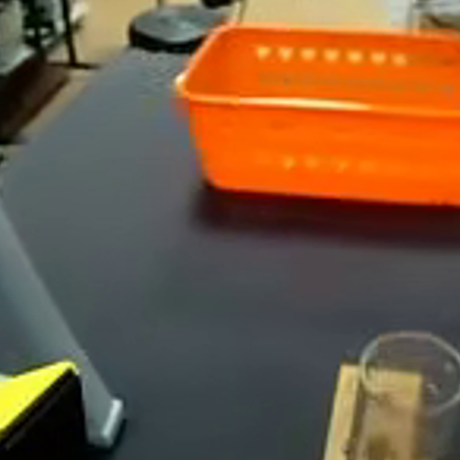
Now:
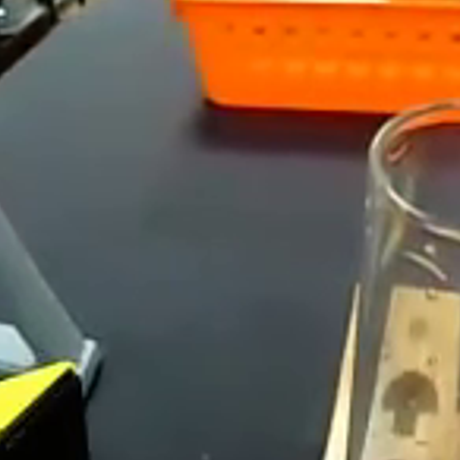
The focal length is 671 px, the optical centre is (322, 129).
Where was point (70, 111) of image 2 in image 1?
[83, 188]
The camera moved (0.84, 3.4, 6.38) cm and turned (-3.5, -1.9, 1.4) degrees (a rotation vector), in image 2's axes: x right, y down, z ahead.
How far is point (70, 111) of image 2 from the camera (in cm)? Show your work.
In image 1: (83, 188)
Lens distortion: too large to triangulate
Estimated depth ≈ 47.1 cm
